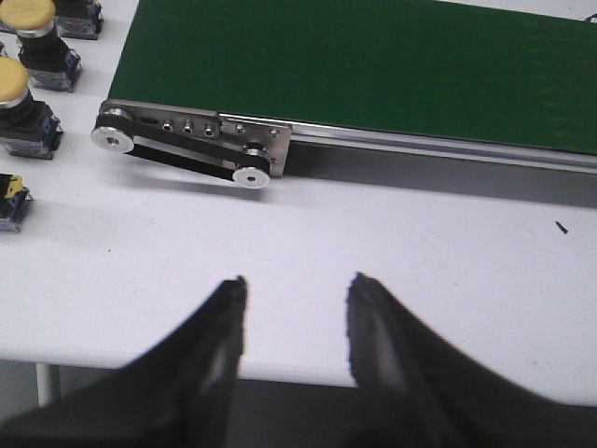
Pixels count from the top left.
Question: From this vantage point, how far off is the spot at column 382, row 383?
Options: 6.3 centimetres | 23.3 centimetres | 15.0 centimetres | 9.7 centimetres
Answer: 9.7 centimetres

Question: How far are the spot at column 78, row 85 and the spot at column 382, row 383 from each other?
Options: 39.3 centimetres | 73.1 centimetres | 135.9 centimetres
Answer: 39.3 centimetres

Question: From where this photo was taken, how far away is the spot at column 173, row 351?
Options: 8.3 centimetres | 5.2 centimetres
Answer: 8.3 centimetres

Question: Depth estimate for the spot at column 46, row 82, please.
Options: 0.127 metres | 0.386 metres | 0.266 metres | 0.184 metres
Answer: 0.386 metres

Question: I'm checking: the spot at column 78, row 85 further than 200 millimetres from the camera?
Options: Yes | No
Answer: Yes

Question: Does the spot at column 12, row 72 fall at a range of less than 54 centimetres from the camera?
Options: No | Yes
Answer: Yes

